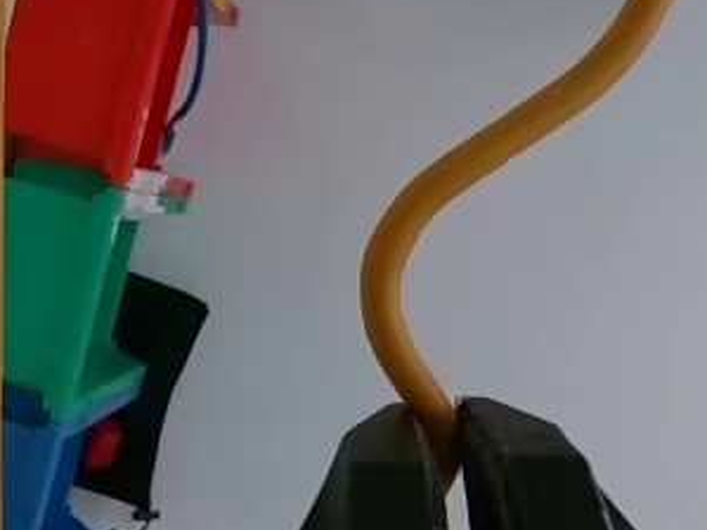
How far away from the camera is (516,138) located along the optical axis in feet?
0.316

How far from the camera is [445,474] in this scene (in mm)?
93

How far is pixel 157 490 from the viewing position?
679 mm

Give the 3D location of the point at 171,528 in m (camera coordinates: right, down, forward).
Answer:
(-0.135, 0.196, 0.679)

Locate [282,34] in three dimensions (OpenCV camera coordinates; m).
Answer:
(-0.048, -0.158, 0.658)

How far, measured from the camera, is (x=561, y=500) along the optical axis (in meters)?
0.073

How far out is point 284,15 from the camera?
0.658 meters

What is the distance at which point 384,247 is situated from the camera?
0.320 ft

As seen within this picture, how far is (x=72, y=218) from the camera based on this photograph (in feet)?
1.543

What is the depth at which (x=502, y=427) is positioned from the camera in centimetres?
8.6

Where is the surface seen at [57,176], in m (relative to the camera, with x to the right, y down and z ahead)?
(-0.150, -0.045, 0.478)

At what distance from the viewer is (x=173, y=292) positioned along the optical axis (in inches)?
25.80
